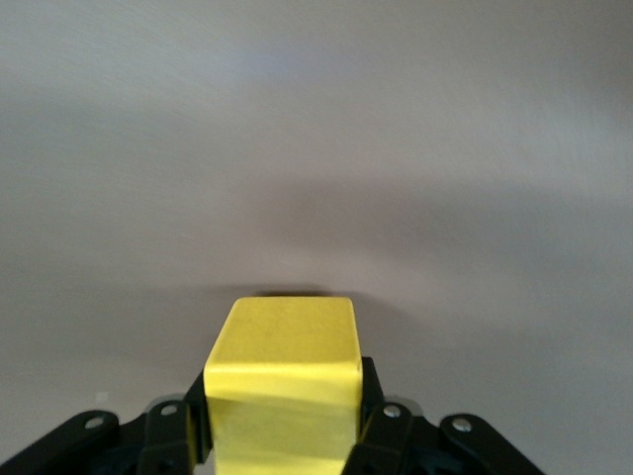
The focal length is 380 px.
Input: Determine whether the yellow block seen at x=281, y=366 is positioned at a distance of less than 0.19 meters from the camera.
Output: Yes.
Input: Let me know the depth of the spot at pixel x=405, y=279. Answer in a sentence.
Output: I'd say 0.177 meters.
Input: please estimate depth for the spot at pixel x=410, y=301
Tell me briefly.
Output: Roughly 0.180 meters from the viewpoint.
Input: What's the straight distance from the yellow block seen at x=281, y=366 over to the spot at pixel x=457, y=25? Tell me briefly.
Output: Best guess: 0.143 meters.
